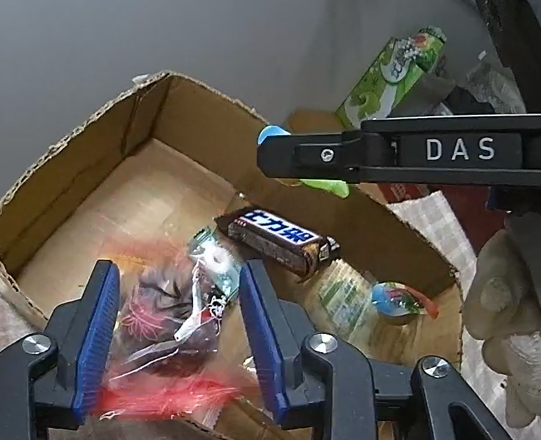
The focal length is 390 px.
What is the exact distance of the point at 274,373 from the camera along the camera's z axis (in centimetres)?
7.8

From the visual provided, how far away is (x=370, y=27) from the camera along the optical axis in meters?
0.697

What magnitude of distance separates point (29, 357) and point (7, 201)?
9.2 cm

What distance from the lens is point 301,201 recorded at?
26.9cm

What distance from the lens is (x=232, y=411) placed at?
0.628 ft

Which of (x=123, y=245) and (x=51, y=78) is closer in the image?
(x=123, y=245)

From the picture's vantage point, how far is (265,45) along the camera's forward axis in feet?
2.050

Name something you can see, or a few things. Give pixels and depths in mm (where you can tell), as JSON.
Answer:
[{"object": "red-edged clear snack packet", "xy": [162, 319]}, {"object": "open cardboard box", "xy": [68, 169], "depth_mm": 173}, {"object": "dark chocolate bar", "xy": [275, 241], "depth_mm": 231}]

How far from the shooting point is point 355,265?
29.0cm

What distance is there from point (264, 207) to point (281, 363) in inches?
8.05

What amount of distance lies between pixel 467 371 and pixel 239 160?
290 millimetres

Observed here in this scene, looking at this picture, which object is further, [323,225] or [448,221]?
[448,221]

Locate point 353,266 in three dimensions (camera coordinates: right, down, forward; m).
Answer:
(0.065, 0.036, 0.291)

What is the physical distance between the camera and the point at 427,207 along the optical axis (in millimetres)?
415

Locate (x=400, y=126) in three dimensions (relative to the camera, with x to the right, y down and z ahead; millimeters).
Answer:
(38, -25, 103)

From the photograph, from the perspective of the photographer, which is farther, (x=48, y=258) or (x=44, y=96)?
(x=44, y=96)

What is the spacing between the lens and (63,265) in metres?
0.184

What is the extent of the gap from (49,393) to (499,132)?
4.77 inches
